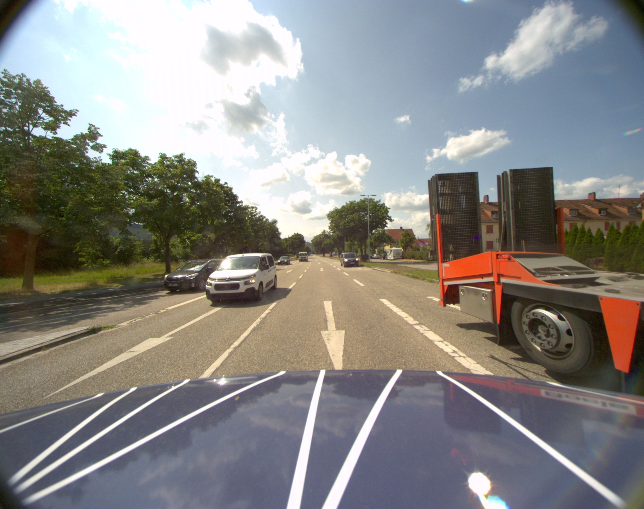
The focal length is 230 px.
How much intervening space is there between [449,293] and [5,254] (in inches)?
1482

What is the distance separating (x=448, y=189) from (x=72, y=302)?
47.0 ft

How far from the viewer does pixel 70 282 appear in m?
16.5

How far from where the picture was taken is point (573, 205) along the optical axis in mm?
40669

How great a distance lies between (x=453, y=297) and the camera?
4544 mm

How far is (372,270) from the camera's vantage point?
70.7 feet

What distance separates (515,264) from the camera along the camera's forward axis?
4.66 m

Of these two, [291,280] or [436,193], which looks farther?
[291,280]

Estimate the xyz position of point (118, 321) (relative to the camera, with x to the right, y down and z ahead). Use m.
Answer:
(-5.84, 1.85, 6.45)

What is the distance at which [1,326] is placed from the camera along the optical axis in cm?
657

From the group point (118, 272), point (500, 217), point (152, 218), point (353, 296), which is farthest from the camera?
point (118, 272)

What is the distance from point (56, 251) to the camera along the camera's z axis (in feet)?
78.3

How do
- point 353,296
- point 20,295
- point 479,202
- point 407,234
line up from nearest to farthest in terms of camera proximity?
1. point 479,202
2. point 353,296
3. point 20,295
4. point 407,234

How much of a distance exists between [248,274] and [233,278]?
1.80 feet

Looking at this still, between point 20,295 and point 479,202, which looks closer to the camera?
point 479,202

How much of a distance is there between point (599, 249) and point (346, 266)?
22.5 m

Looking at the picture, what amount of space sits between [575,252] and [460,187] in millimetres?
24635

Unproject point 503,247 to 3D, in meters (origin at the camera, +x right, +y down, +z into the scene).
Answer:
(3.92, -0.20, 4.91)

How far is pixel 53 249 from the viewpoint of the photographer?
24378mm

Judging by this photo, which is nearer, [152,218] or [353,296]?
[353,296]

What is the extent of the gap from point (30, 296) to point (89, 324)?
834cm

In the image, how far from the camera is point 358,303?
300 inches

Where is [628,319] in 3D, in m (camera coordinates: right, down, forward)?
(2.44, 0.50, 1.81)
